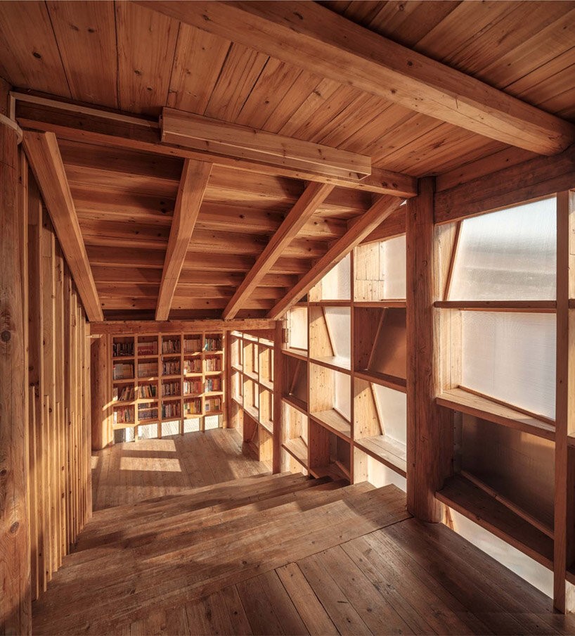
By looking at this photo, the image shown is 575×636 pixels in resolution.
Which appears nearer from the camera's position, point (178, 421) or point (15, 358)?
point (15, 358)

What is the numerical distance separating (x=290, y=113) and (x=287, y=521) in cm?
234

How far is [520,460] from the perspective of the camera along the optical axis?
6.31 ft

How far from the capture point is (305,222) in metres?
2.27

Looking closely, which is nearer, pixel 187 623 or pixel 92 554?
pixel 187 623

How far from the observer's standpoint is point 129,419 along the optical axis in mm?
5918

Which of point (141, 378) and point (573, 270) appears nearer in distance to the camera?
point (573, 270)

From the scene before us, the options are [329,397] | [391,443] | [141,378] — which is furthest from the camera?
[141,378]

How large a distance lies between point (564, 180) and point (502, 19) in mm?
875

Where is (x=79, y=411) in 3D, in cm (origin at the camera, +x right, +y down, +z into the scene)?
(-175, 79, 287)

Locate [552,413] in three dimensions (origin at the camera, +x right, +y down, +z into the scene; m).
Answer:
(1.32, 0.48, 1.71)

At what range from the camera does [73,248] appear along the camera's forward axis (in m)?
2.14

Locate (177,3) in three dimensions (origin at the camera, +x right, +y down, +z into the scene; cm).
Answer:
(-25, -72, 78)

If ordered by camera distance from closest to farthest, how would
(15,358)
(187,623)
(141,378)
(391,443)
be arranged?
(15,358) → (187,623) → (391,443) → (141,378)

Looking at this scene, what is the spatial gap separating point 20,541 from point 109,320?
2.39 meters

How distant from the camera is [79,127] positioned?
54.5 inches

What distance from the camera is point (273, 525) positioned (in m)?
2.21

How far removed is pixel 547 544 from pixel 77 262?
10.2 feet

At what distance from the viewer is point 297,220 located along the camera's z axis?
2.24 meters

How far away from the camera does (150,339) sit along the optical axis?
6.02 metres

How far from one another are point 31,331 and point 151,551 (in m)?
1.46

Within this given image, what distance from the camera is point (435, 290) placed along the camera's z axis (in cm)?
212

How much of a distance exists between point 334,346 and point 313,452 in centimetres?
116
